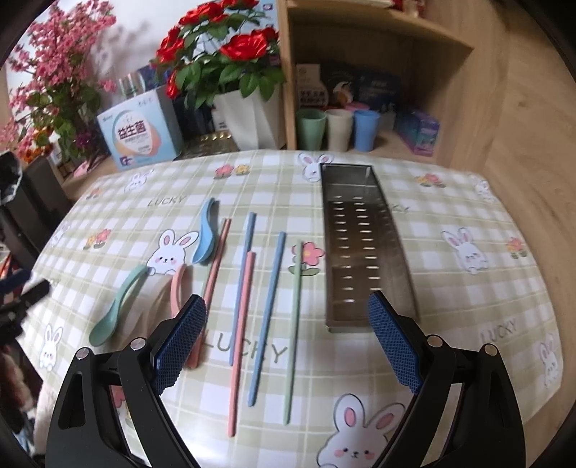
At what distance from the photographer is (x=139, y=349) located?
63mm

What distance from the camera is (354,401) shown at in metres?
0.166

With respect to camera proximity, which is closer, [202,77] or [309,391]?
[309,391]

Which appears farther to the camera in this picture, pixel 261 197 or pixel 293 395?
pixel 261 197

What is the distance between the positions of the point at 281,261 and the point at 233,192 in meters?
0.182

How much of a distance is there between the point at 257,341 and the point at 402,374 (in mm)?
177

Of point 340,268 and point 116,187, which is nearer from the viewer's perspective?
point 340,268

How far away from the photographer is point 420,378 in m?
0.055

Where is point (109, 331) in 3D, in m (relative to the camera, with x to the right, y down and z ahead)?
(-0.229, 0.121, 0.205)

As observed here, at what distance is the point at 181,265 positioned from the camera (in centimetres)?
27.6

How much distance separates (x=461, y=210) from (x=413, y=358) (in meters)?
0.424

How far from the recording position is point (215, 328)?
228 millimetres

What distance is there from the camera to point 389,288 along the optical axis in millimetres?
247

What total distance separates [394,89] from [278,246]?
66.7cm

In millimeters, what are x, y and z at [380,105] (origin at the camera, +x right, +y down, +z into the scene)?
(320, -444, 590)

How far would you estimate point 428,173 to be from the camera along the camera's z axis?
1.386 ft

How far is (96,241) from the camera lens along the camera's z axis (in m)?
0.339

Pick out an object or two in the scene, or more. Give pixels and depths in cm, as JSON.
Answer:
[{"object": "metal tray", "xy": [363, 249], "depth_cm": 29.1}, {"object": "checked tablecloth", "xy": [450, 287], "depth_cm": 23.4}, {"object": "chopsticks", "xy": [268, 317], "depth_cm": 23.5}]
